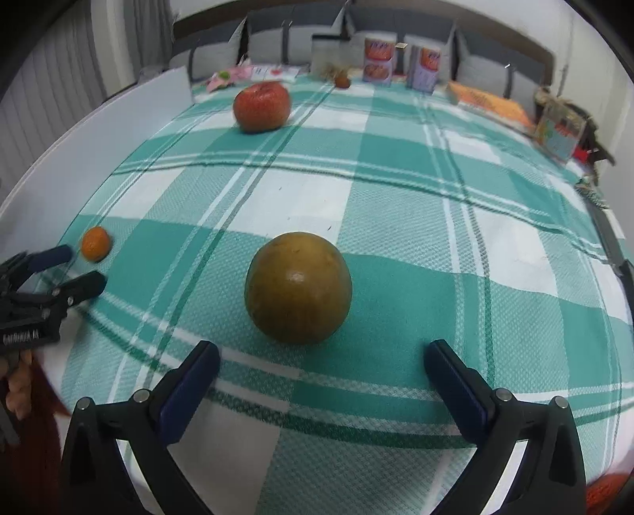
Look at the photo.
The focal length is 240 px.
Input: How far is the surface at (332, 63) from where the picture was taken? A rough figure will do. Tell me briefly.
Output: Somewhere near 15 inches.
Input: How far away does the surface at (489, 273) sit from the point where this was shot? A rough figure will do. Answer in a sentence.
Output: Its depth is about 5 inches.
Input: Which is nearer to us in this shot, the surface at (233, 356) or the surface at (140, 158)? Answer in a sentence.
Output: It's the surface at (233, 356).
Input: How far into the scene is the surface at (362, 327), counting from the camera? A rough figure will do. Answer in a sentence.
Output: The surface at (362, 327) sits about 5 inches away.
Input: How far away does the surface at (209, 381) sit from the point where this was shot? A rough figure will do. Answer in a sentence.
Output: I'd estimate 4 inches.
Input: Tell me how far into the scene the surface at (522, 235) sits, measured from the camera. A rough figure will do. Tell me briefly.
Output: 6 inches from the camera.
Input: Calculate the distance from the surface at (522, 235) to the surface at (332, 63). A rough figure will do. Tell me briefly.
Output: About 20 inches, straight-line.
